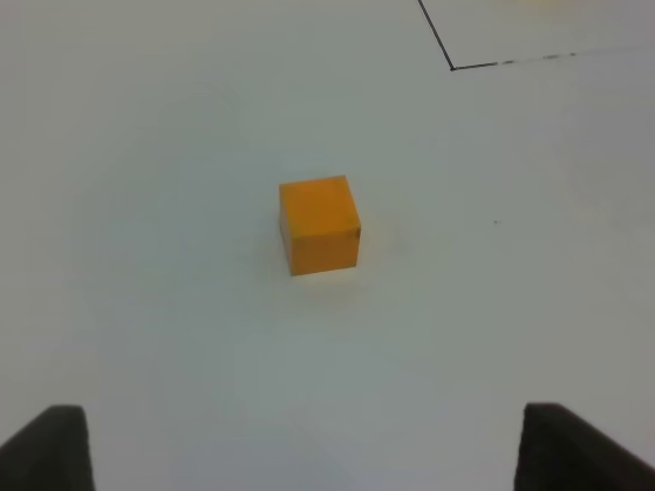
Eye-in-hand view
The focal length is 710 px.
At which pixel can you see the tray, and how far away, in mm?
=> I'd need a view that shows the tray, and this one doesn't.
Is the gap between the fingertips and the orange cube seen at (320, 224) smaller than 400 mm?
=> Yes.
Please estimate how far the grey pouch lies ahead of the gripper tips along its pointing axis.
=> The camera can't see the grey pouch from here.
